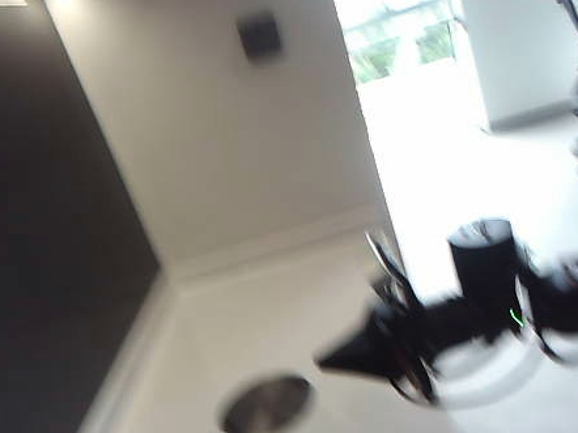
- pixel (454, 206) distance from viewpoint: 3.40 meters
- viewer distance to pixel (170, 319): 1.41 meters
- pixel (165, 322) depth from viewpoint: 1.40 meters
- pixel (211, 275) range from camera: 1.55 meters
